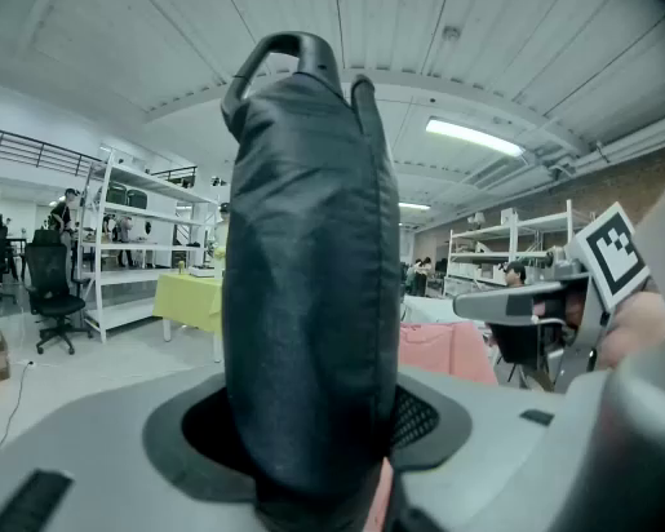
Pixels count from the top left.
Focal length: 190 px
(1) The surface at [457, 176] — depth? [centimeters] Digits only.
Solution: 310
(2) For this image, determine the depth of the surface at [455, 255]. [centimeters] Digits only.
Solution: 403
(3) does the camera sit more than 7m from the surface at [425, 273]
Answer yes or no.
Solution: No
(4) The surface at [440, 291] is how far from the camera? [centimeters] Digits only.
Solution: 510
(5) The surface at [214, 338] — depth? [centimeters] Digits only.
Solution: 143
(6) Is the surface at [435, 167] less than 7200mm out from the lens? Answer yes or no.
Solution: Yes
